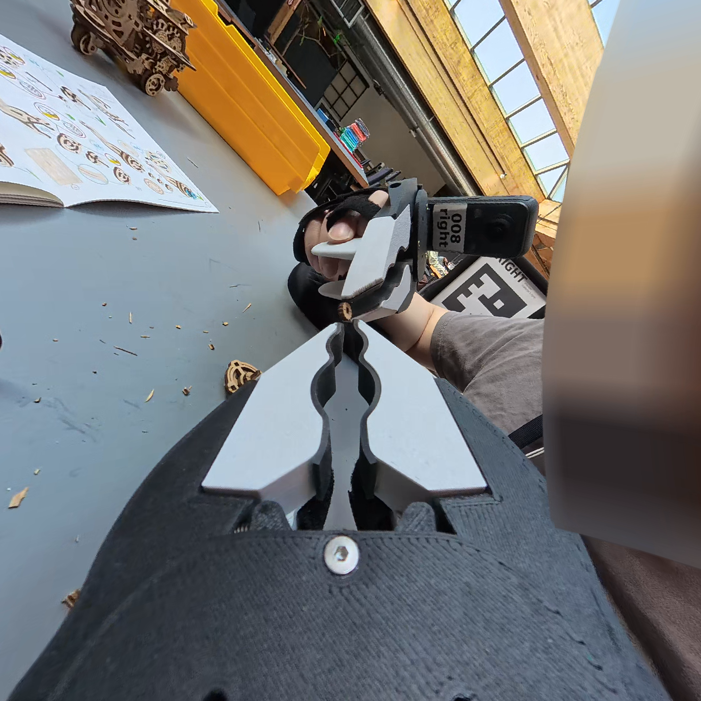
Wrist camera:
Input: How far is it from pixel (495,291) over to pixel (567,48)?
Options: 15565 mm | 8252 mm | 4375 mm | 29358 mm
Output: 4375 mm
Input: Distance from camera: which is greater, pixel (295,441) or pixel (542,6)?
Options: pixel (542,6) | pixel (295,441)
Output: pixel (542,6)
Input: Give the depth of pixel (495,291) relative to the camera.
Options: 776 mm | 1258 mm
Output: 776 mm
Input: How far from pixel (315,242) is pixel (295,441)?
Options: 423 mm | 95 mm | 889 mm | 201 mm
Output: 201 mm
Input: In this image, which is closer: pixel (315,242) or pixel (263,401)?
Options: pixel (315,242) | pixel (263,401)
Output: pixel (263,401)
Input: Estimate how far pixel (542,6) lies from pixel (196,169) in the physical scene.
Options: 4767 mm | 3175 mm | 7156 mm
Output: 4767 mm
